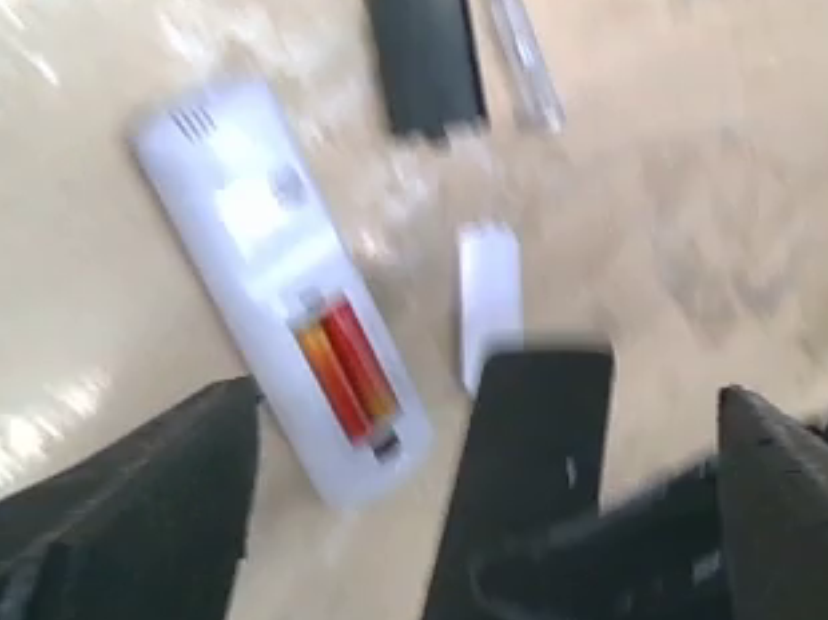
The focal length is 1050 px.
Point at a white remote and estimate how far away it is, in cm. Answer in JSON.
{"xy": [217, 153], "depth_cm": 30.1}
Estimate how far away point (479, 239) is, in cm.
38.5
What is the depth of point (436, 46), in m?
0.366
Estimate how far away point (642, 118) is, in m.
0.440
